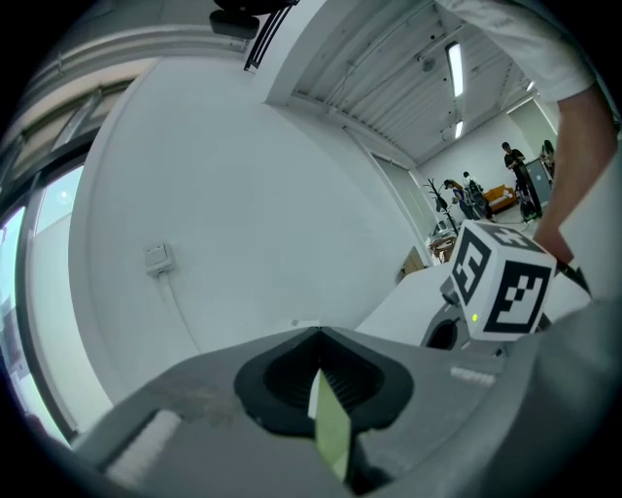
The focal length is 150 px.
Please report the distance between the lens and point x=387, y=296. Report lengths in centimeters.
About 81.3 centimeters.

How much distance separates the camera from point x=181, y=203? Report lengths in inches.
About 15.8 inches.

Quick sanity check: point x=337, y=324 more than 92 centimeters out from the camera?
No.

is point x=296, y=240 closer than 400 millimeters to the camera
No.

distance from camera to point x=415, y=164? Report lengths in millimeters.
About 3814 millimeters.

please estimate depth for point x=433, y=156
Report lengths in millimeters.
About 3450 millimeters.

